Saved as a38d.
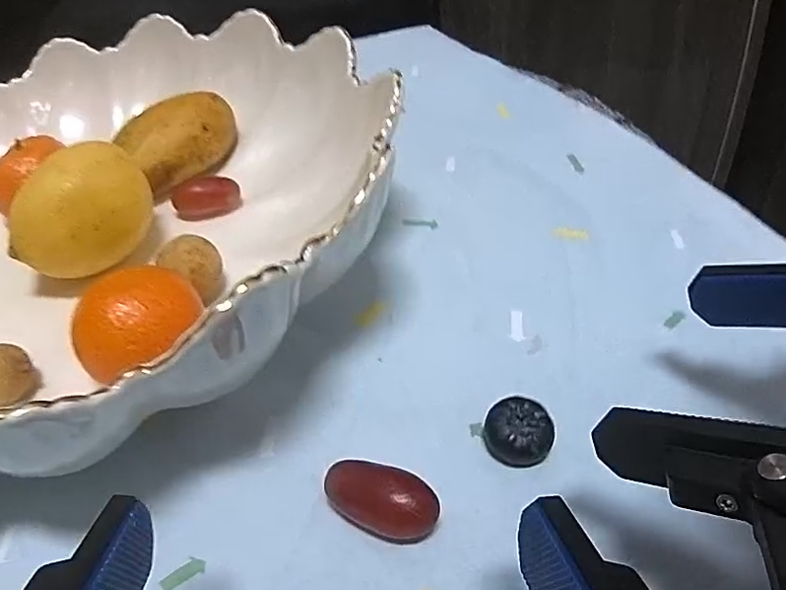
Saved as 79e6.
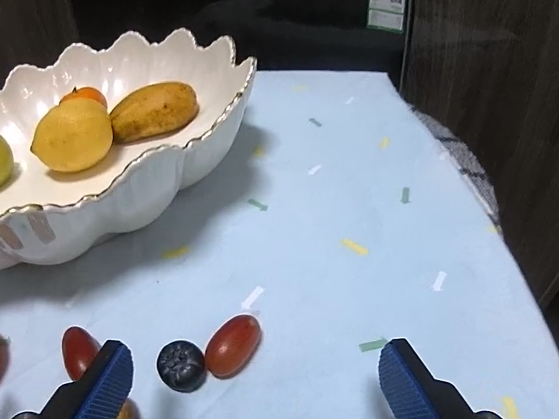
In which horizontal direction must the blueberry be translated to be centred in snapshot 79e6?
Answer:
Right
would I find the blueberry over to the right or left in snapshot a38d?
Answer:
Right
